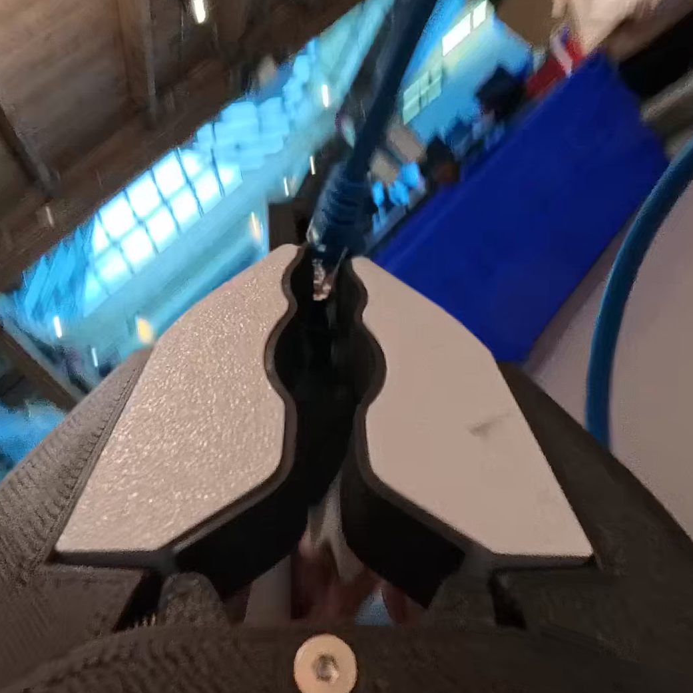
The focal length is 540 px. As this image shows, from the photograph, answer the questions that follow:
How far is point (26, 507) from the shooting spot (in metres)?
0.07

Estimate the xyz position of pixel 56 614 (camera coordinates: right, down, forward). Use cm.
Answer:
(-3.1, 2.9, 6.0)

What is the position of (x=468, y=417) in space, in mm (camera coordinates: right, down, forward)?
(19, 10, 84)

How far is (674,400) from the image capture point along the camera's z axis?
0.700 feet

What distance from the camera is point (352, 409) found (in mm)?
158

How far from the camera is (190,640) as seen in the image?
5.5 cm

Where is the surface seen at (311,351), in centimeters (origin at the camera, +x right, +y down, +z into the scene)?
(-0.9, 0.1, 14.2)

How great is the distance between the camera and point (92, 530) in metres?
0.07

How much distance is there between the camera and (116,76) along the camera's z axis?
4656mm

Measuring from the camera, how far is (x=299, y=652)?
5.5cm

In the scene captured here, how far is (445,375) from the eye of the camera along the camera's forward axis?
0.09 metres

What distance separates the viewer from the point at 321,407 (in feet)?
0.48

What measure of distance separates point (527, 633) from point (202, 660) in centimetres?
3.3

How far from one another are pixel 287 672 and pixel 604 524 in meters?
0.04

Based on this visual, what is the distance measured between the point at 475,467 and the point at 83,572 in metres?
0.05
